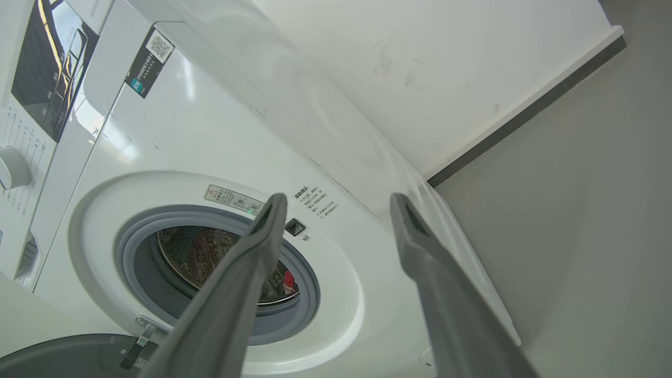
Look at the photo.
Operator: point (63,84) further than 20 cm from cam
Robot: Yes
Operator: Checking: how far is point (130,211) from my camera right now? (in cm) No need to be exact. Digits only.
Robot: 36
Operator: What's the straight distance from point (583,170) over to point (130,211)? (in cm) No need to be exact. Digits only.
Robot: 91
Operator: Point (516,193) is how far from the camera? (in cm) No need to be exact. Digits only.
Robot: 70
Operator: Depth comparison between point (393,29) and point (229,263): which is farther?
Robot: point (393,29)
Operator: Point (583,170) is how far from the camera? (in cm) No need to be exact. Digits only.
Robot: 59
